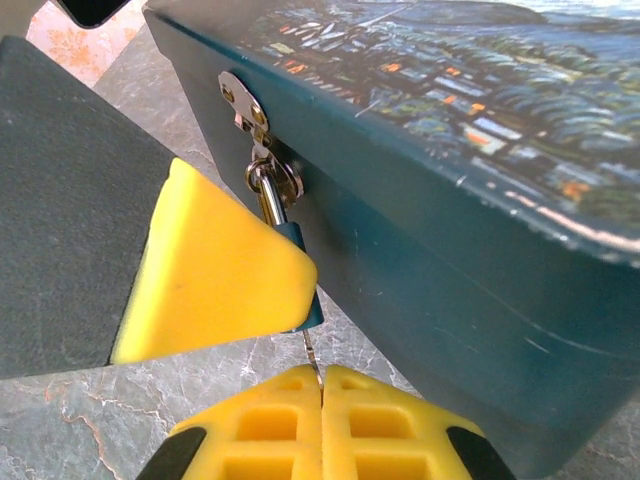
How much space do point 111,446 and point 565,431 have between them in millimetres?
234

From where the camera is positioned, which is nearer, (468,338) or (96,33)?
(468,338)

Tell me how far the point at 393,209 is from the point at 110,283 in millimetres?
48

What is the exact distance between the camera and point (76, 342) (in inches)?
2.39

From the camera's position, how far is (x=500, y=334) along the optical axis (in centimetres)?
6.4

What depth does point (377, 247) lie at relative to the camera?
8.6 centimetres

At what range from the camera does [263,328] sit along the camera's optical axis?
79mm

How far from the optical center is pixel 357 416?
7.1 centimetres

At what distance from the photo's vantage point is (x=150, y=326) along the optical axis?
0.064m

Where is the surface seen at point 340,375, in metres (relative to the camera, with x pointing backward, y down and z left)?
(-0.084, 0.030, -0.004)

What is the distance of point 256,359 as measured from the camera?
0.194 m

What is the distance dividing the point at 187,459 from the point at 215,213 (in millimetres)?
38

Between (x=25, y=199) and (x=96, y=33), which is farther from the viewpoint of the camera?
(x=96, y=33)

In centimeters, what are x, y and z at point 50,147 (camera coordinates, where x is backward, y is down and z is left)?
(-6.1, -1.4, 4.3)

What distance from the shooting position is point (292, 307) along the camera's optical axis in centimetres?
8.2

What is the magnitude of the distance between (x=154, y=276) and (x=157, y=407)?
0.601 ft

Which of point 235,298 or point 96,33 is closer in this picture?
point 235,298

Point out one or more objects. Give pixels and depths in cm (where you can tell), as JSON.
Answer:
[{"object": "hasp", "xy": [241, 100], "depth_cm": 9.8}, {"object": "key", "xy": [309, 350]}]
